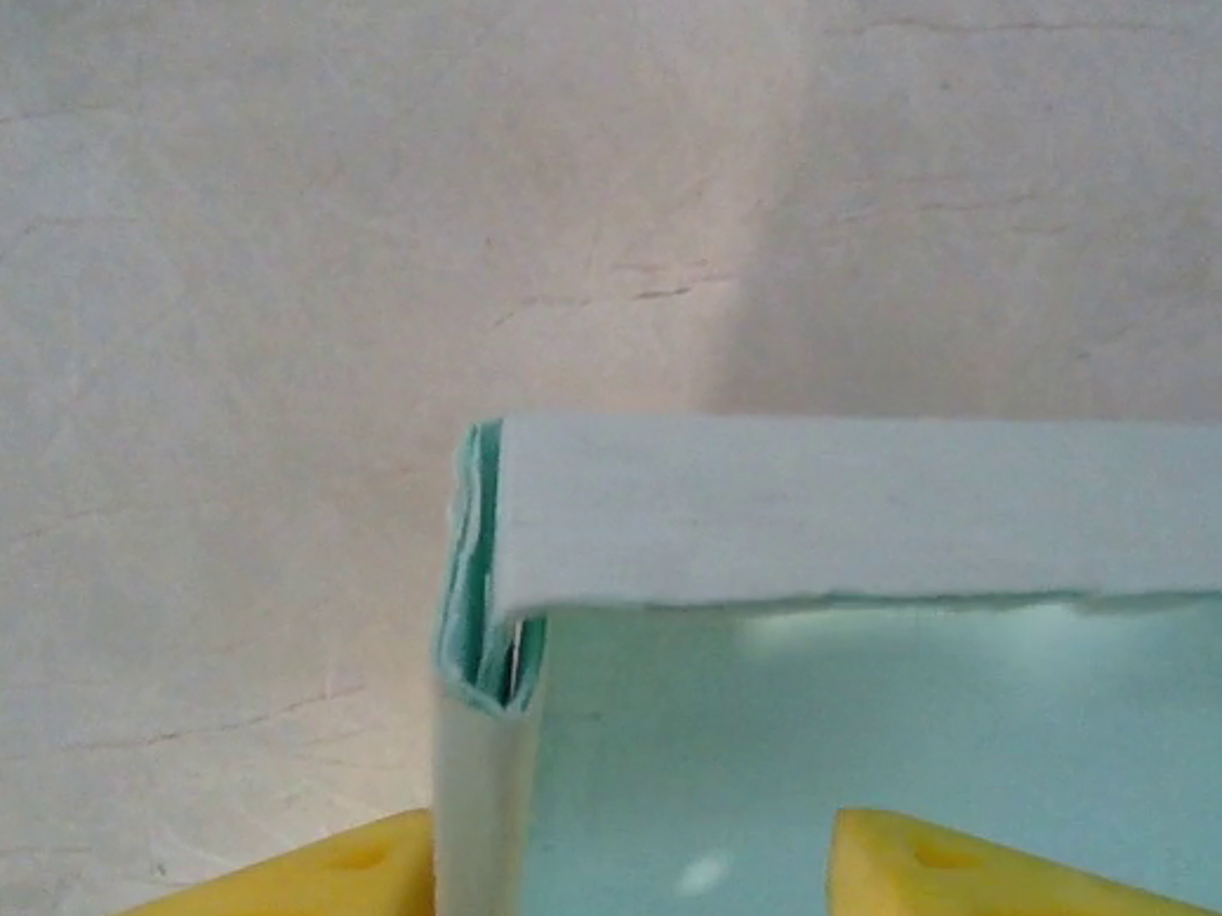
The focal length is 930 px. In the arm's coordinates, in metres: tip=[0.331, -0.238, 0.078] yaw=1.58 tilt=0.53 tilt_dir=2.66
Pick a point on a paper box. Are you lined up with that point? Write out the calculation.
Paper box: at (646, 827)
Spot straight below the gripper: (549, 734)
Offset right in the picture ≈ 0.011 m
Offset up in the picture ≈ -0.011 m
Picture right, in the arm's axes = (cos(yaw), sin(yaw)) = (cos(1.58), sin(1.58)) = (-0.009, 1.000)
Picture up, in the arm's axes = (-sin(yaw), cos(yaw)) = (-1.000, -0.009)
Move = offset right × picture right + offset up × picture up = 0.011 × (-0.009, 1.000) + (-0.011) × (-1.000, -0.009) = (0.011, 0.011) m
Goal = tip + move = (0.331, -0.238) + (0.011, 0.011) = (0.342, -0.227) m
Length of the move = √(0.011² + 0.011²) = 0.016 m
Lined up (within 0.02 m)? 0.016 < 0.02, so yes
